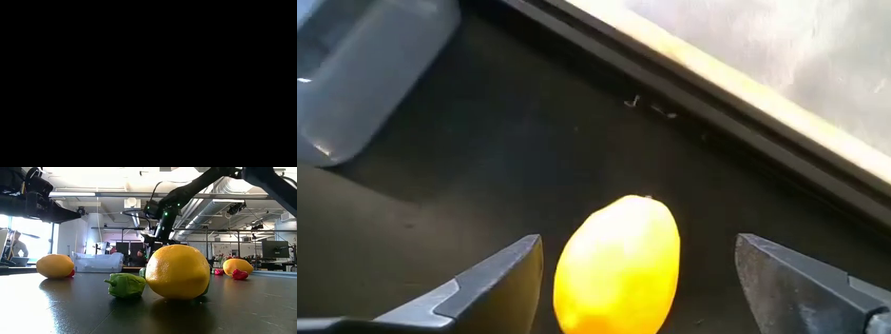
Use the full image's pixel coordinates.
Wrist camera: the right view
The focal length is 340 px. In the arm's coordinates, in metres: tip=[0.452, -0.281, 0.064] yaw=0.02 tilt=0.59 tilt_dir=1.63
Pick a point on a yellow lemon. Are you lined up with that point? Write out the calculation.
Yellow lemon: at (617, 276)
Where the gripper would land: (644, 252)
Offset right in the image ~ -0.009 m
Offset up in the image ~ -0.008 m
Image right, in the arm's axes = (cos(yaw), sin(yaw)) = (cos(0.02), sin(0.02)) = (1.000, 0.020)
Image up, in the arm's axes = (-sin(yaw), cos(yaw)) = (-0.020, 1.000)
Move = offset right * image right + offset up * image up = -0.009 * (1.000, 0.020) + (-0.008) * (-0.020, 1.000) = (-0.009, -0.008) m
New position = tip + move = (0.452, -0.281) + (-0.009, -0.008) = (0.443, -0.289) m
Length of the move = sqrt((-0.009)**2 + (-0.008)**2) = 0.012 m
Lined up (within 0.02 m)? 0.012 < 0.02, so yes
